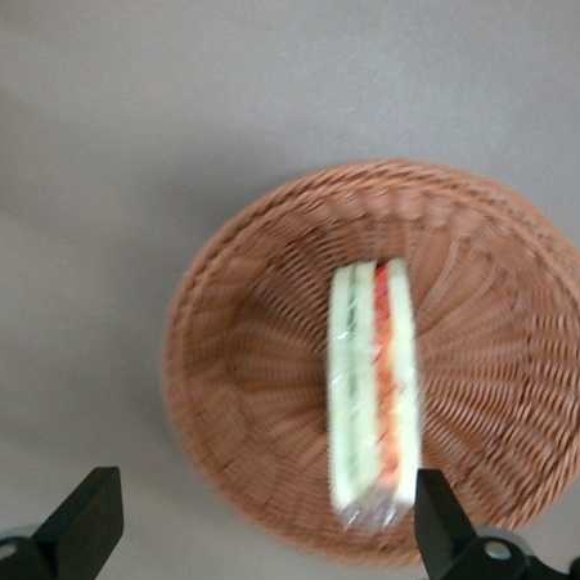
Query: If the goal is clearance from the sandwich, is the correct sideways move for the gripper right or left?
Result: left
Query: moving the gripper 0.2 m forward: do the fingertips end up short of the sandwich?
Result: no
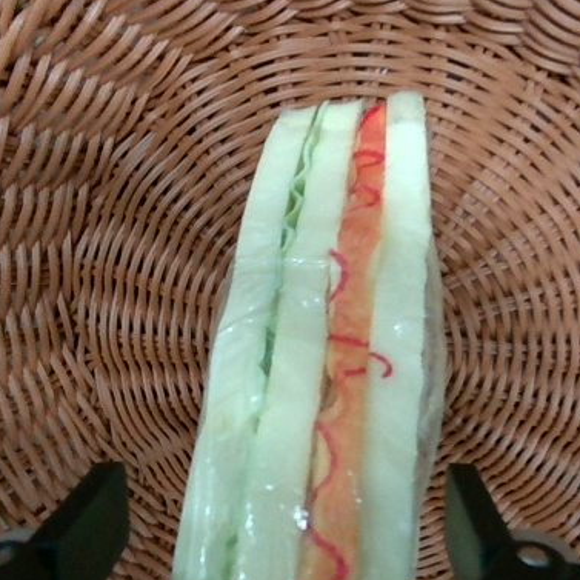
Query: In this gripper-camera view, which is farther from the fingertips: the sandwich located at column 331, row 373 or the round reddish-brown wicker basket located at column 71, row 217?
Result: the round reddish-brown wicker basket
